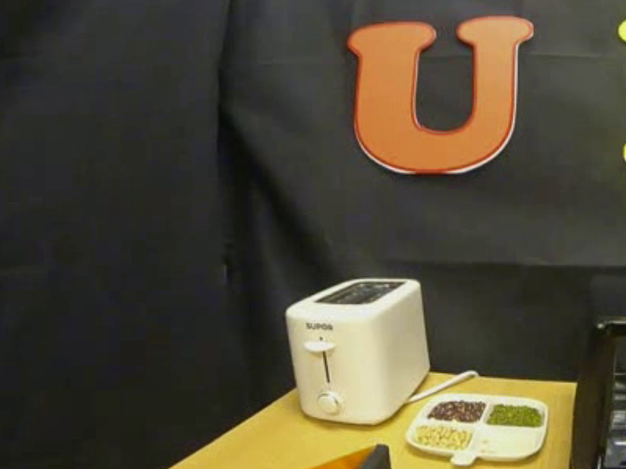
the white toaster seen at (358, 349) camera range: 53 centimeters
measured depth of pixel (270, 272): 88 centimeters
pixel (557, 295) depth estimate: 66 centimeters
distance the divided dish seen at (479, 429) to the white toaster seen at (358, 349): 16 centimeters
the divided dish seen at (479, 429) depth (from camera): 47 centimeters
